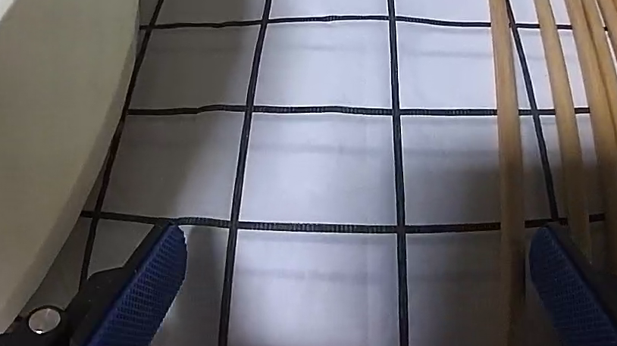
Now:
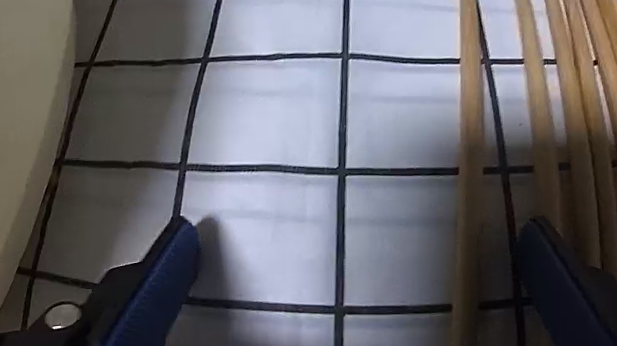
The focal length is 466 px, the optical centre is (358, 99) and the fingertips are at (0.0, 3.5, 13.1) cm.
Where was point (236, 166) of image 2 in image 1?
[301, 108]
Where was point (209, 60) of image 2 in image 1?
[268, 22]
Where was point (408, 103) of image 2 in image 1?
[448, 57]
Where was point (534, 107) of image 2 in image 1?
[555, 62]
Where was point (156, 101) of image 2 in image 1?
[220, 56]
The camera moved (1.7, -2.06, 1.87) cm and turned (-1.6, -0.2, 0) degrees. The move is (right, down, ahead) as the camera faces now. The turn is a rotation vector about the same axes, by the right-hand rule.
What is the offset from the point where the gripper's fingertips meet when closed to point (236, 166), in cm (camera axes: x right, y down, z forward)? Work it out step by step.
In image 1: (301, 108)
Lens distortion: small
With the camera's turn undone = (301, 108) rotated by (1.6, 0.2, 0) degrees = (303, 95)
Disparity in y = 95 − 166 = -71 px
Pixels from centre = 95 − 99 = -4 px
Depth = (focal length × move down − pixels from centre × move ahead) ÷ disparity = (466 × (-2.06) − (-4) × 1.87) ÷ (-71) = (-959.96 − (-7.48)) ÷ (-71) = -952.48 ÷ (-71) = 13.4 cm
Right of the camera = (x − centre x) × depth ÷ focal length = (236 − 358) × 13.4 ÷ 466 = -3.5 cm
Down from the camera = (y − centre y) × depth ÷ focal length = (166 − 99) × 13.4 ÷ 466 = 1.9 cm
Offset = (right, down, depth) − fingertips = (-3.5, 1.9, 13.4) − (0.0, 3.5, 13.1) = (-3.5, -1.6, 0.3) cm
Would closing now pinch that exact spot? maybe
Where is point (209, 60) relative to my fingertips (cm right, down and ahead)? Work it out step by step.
In image 1: (268, 22)
Lens distortion: small
With the camera's turn undone = (268, 22) rotated by (1.6, 0.2, 0) degrees = (269, 9)
Disparity in x = 269 − 209 = 60 px
Pixels from centre = 269 − 358 = -89 px
Depth = (focal length × move right − pixels from centre × move ahead) ÷ disparity = (466 × 1.7 − (-89) × 1.87) ÷ 60 = (792.2 − (-166.43)) ÷ 60 = 958.63 ÷ 60 = 16.0 cm
Right of the camera ≈ -5.3 cm
Down from the camera ≈ -1.4 cm
Offset = (right, down, depth) − fingertips = (-5.3, -1.4, 16.0) − (0.0, 3.5, 13.1) = (-5.3, -4.9, 2.9) cm
Would closing now pinch that exact spot? no
